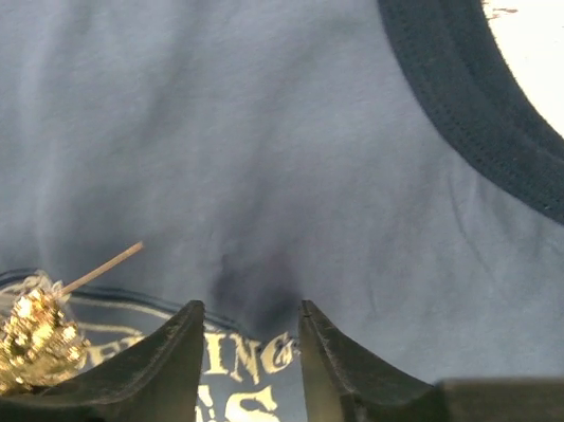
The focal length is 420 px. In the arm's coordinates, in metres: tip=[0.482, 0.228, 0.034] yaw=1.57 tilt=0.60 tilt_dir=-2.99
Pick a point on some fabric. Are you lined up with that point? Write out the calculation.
Fabric: at (326, 152)
Spot straight below the gripper: (253, 301)
Offset right in the picture: about 0.026 m
Offset up in the picture: about 0.055 m
Picture right, in the arm's axes = (cos(yaw), sin(yaw)) = (cos(1.57), sin(1.57)) = (0.001, 1.000)
Picture up, in the arm's axes = (-sin(yaw), cos(yaw)) = (-1.000, 0.001)
Move = offset right * picture right + offset up * picture up = 0.026 * (0.001, 1.000) + 0.055 * (-1.000, 0.001) = (-0.055, 0.026) m
Goal = tip + move = (0.482, 0.228) + (-0.055, 0.026) = (0.427, 0.254) m
Length of the move = sqrt((-0.055)^2 + 0.026^2) = 0.061 m
Lined up (within 0.02 m)? 0.061 >= 0.02, so no
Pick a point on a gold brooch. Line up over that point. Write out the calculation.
Gold brooch: at (33, 348)
Spot straight below the gripper: (253, 301)
Offset right in the picture: about -0.056 m
Offset up in the picture: about 0.004 m
Picture right, in the arm's axes = (cos(yaw), sin(yaw)) = (cos(1.57), sin(1.57)) = (0.001, 1.000)
Picture up, in the arm's axes = (-sin(yaw), cos(yaw)) = (-1.000, 0.001)
Move = offset right * picture right + offset up * picture up = -0.056 * (0.001, 1.000) + 0.004 * (-1.000, 0.001) = (-0.004, -0.056) m
Goal = tip + move = (0.482, 0.228) + (-0.004, -0.056) = (0.478, 0.172) m
Length of the move = sqrt((-0.004)^2 + (-0.056)^2) = 0.056 m
Lined up before the move (within 0.02 m)? 0.056 >= 0.02, so no
